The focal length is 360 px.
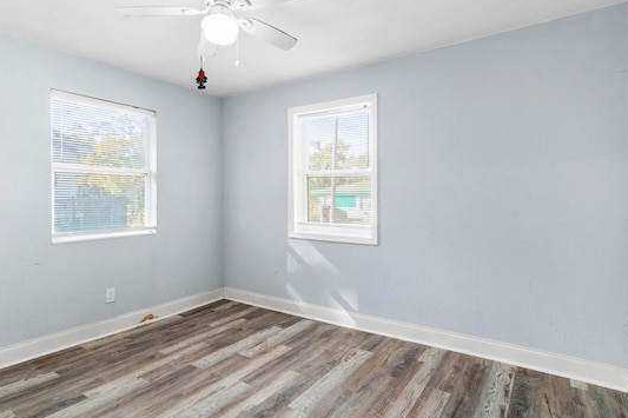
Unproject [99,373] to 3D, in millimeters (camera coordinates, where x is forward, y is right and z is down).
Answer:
(2548, -1524, 1170)

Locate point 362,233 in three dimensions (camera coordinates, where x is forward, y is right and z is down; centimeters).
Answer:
(355, 46, 24)

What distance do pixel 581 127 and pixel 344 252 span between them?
207 centimetres

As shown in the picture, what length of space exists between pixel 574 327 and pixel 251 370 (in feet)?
7.39

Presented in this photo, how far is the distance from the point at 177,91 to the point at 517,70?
3175 mm

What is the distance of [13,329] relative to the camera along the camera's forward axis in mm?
2671

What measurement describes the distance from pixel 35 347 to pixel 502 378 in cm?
346

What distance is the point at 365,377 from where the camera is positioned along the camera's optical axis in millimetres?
2558

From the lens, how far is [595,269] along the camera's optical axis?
2.47 metres

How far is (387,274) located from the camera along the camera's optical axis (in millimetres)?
3313

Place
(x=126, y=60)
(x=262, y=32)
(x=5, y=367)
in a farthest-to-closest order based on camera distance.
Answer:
(x=126, y=60), (x=5, y=367), (x=262, y=32)

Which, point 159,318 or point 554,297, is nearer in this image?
point 554,297

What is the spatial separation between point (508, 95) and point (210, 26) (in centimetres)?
216

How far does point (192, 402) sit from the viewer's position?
7.29ft

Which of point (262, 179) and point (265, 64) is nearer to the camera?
point (265, 64)

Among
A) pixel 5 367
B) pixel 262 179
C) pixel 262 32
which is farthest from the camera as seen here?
pixel 262 179

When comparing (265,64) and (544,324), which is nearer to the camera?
(544,324)

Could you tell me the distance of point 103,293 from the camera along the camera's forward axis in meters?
3.23

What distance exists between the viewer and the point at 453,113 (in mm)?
2959

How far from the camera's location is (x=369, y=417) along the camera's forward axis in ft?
6.90

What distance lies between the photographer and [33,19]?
2.41 meters

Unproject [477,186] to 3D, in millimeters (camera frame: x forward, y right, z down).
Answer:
(2871, 1267, -175)

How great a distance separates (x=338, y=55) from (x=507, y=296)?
2355 millimetres
